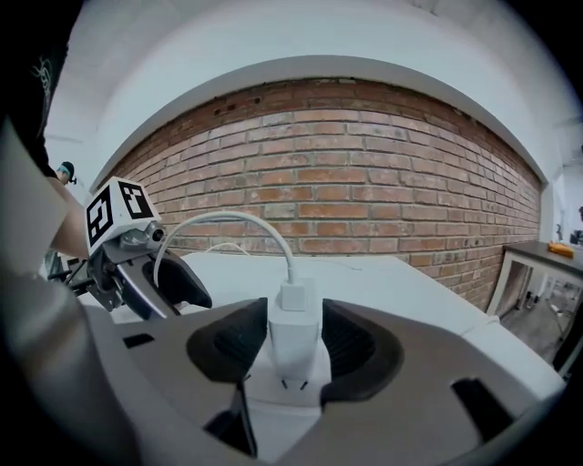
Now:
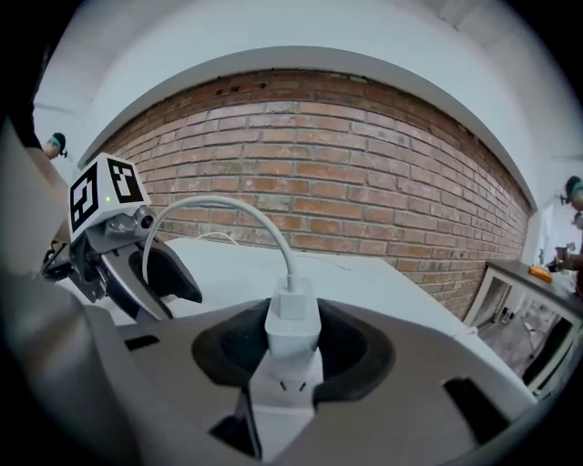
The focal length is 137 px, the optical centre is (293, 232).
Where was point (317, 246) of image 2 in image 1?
[326, 249]
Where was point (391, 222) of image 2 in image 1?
[399, 217]
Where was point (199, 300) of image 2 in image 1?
[209, 305]
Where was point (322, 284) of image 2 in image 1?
[330, 285]
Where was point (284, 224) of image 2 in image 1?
[292, 231]
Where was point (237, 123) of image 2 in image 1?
[237, 139]
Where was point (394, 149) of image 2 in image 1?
[392, 144]
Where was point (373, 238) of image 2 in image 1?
[382, 235]
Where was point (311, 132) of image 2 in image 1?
[308, 139]
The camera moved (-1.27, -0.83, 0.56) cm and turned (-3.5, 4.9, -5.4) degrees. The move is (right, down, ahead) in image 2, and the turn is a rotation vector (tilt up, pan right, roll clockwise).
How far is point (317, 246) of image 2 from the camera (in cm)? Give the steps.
In image 1: (326, 249)
Lens distortion: small
With the camera's turn undone = (326, 249) rotated by (3.5, -4.9, 5.4) degrees = (312, 243)
Parallax in x = 312 - 317 = -5 px, too small to triangulate
Depth by eye ≈ 46.7 cm
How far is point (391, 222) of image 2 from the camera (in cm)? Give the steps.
In image 1: (399, 217)
Lens distortion: too large to triangulate
Depth by eye ≈ 43.4 cm
